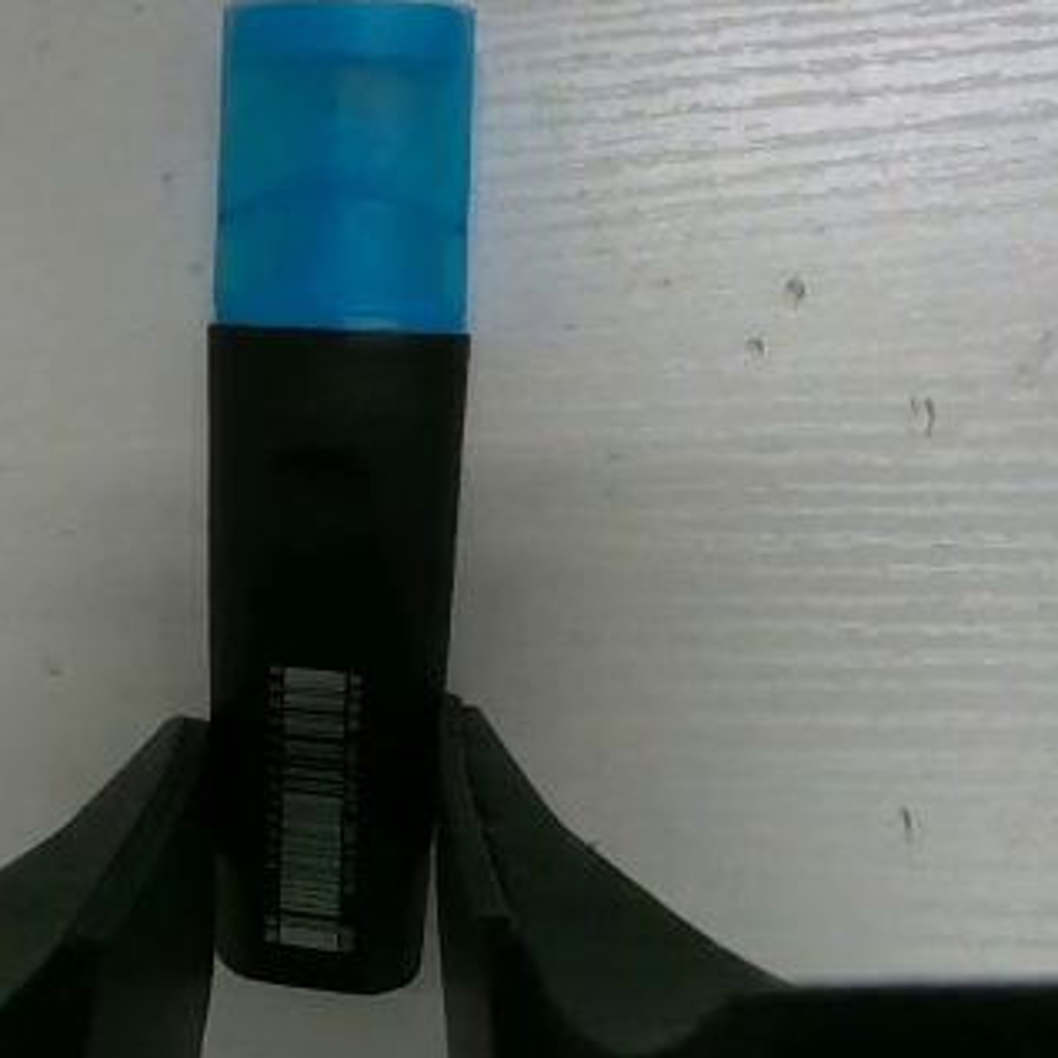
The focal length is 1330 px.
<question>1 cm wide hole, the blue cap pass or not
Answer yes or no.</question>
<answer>no</answer>
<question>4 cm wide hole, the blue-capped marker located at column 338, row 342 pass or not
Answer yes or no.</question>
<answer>yes</answer>
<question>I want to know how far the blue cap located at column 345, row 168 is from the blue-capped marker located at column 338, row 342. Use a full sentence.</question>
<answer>In the real scene, the blue cap located at column 345, row 168 and the blue-capped marker located at column 338, row 342 are separated by 1.7 cm, point to point.</answer>
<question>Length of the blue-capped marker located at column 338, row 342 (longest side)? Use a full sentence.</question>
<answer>The longest side of the blue-capped marker located at column 338, row 342 is approximately 10.0 cm.</answer>
